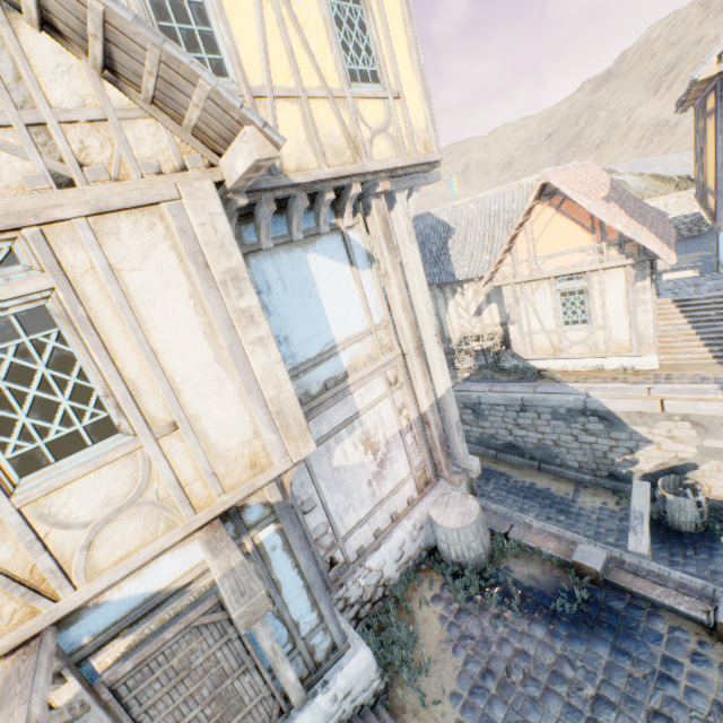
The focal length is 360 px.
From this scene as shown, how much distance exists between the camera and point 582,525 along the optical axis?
10336 mm

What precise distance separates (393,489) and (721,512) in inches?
377

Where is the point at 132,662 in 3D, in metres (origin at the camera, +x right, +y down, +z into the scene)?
(-2.16, 2.84, 3.41)

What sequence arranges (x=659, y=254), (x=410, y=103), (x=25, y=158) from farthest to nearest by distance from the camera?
(x=659, y=254), (x=410, y=103), (x=25, y=158)

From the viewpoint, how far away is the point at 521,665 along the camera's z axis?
5.08m

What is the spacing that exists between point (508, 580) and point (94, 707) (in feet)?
18.7

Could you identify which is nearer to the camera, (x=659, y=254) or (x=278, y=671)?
(x=278, y=671)

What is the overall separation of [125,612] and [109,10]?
192 inches

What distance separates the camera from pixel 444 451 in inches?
296

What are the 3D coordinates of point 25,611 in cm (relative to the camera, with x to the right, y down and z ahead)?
(-263, 196, 283)

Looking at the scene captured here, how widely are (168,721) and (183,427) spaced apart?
121 inches

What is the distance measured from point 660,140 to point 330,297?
293 ft

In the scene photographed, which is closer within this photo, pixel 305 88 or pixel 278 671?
pixel 278 671

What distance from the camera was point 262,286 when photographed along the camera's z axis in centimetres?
497

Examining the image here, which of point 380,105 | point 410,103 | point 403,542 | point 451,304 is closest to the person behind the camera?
point 380,105

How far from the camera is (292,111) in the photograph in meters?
4.50

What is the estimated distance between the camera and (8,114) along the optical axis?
269 cm

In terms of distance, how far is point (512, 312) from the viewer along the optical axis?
1213 cm

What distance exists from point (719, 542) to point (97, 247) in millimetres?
13664

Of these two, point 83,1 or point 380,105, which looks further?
point 380,105

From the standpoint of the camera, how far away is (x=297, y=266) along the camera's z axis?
17.4ft

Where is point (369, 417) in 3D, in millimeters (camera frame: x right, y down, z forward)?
(149, 986, 6371)

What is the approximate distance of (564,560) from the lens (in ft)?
20.2
